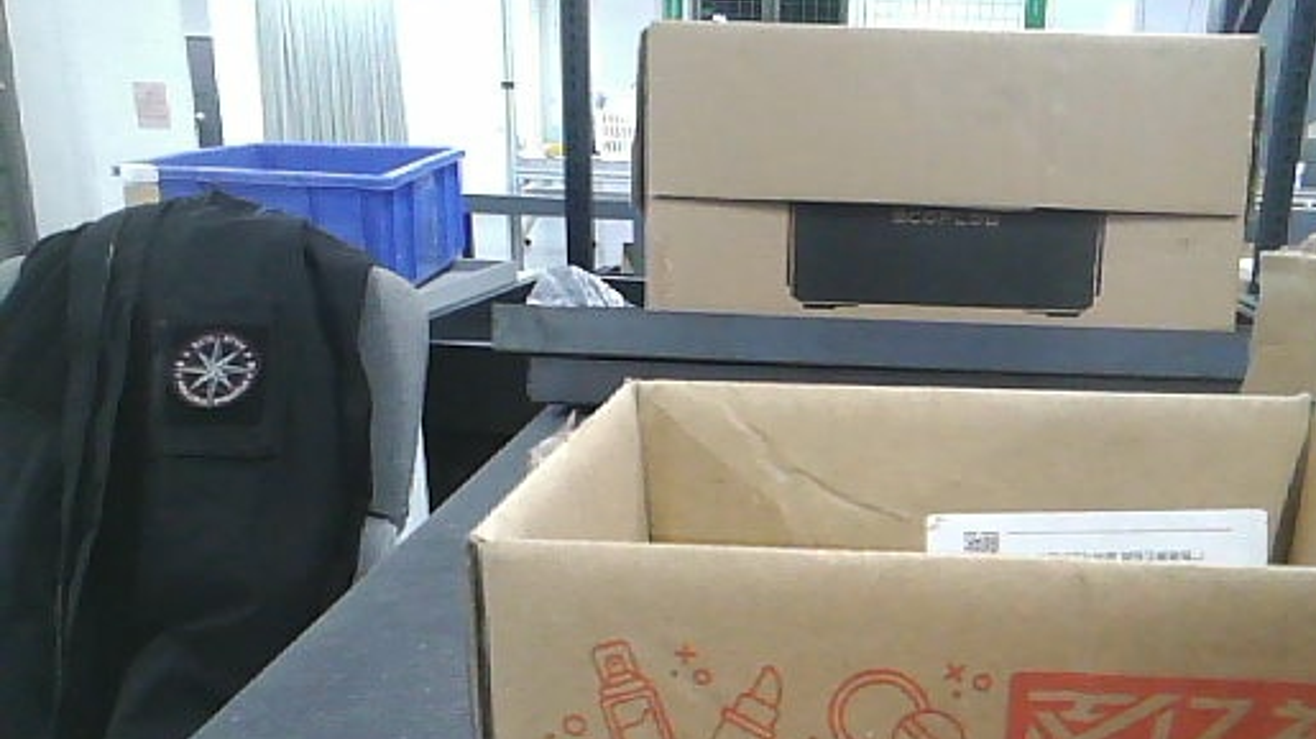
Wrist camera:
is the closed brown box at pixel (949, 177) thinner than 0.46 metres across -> Yes.
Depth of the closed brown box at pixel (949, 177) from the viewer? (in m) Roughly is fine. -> The depth is 0.90 metres.
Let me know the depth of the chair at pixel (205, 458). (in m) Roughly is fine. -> The camera is 1.19 metres from the chair at pixel (205, 458).
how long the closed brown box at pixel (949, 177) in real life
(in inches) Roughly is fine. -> My estimate is 17 inches.
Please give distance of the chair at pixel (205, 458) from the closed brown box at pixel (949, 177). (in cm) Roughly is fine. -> Roughly 75 centimetres in a straight line.
